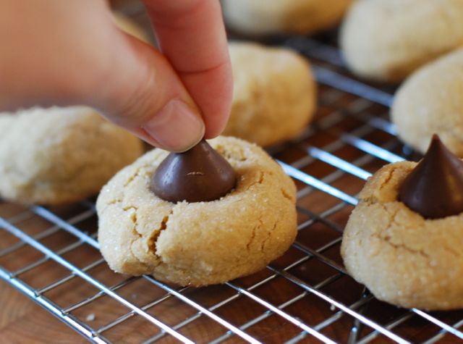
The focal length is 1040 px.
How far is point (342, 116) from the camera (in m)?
0.35
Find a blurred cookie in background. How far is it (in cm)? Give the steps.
Position in the image: (270, 93)
Endpoints: (265, 46), (274, 143)
Apparent size = √((274 − 265)² + (143 − 46)²) = 97 px
Physical size ≈ 3.1 cm
Depth = focal length × physical size ÷ apparent size = 1040 × 3.1 ÷ 97 = 33.2 cm
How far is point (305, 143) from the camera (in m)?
0.34
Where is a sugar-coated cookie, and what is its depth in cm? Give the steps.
Position in the image: (199, 224)
Endpoints: (99, 235), (294, 208)
Apparent size = √((294 − 99)² + (235 − 208)²) = 197 px
Physical size ≈ 4.8 cm
Depth = focal length × physical size ÷ apparent size = 1040 × 4.8 ÷ 197 = 25.3 cm
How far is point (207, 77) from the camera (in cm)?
24.6
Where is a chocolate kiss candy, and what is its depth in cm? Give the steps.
Position in the image: (194, 175)
Endpoints: (151, 182), (234, 170)
Apparent size = √((234 − 151)² + (182 − 170)²) = 84 px
Physical size ≈ 2.1 cm
Depth = focal length × physical size ÷ apparent size = 1040 × 2.1 ÷ 84 = 26.0 cm
